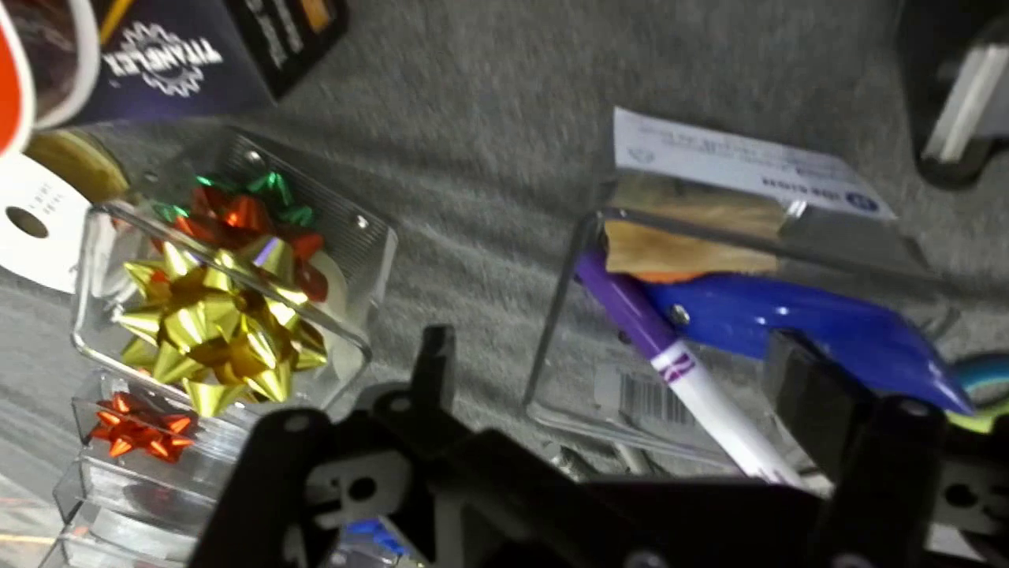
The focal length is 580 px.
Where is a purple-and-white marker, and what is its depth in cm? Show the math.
Location: (615, 289)
Opposite edges: (671, 389), (701, 364)
Size in the image = sqrt((701 - 671)^2 + (389 - 364)^2) = 39 px
Physical size: about 1.4 cm
Depth = focal length * physical size / size in the image = 580 * 1.4 / 39 = 20.8 cm
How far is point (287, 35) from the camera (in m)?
0.184
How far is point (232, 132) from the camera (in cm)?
26.0
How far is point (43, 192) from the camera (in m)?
0.277
